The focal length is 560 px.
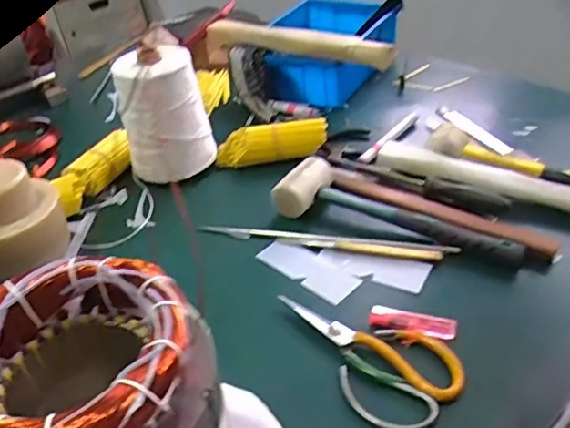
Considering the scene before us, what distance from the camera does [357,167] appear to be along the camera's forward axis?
75.5cm

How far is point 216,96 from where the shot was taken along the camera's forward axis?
0.989 meters

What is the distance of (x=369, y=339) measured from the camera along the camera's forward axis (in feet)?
1.677

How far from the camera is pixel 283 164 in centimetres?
77.4

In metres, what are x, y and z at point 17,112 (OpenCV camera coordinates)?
(-0.485, -0.184, 1.012)

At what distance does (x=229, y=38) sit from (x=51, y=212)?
0.481 meters

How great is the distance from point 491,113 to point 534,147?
9.2 cm

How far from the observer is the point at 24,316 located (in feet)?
1.129

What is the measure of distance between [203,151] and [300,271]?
273mm

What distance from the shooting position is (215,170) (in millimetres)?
806

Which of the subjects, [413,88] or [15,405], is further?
[413,88]

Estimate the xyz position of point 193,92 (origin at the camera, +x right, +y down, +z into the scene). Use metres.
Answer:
(-0.121, -0.161, 0.739)

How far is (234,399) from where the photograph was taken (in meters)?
0.465

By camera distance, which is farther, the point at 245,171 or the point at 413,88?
the point at 413,88

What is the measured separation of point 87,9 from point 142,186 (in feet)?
7.234

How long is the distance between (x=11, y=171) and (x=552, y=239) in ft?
1.913

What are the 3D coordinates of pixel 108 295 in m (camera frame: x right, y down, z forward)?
(-0.111, 0.051, 0.351)

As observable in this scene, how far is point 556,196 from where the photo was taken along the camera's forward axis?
643 mm

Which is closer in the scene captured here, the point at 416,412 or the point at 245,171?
the point at 416,412

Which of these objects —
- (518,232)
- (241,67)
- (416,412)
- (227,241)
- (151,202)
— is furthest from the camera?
(241,67)

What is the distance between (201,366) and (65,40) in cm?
267.7

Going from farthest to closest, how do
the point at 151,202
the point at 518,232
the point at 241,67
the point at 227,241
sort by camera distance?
the point at 241,67, the point at 151,202, the point at 227,241, the point at 518,232

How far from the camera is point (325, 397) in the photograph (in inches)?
19.15
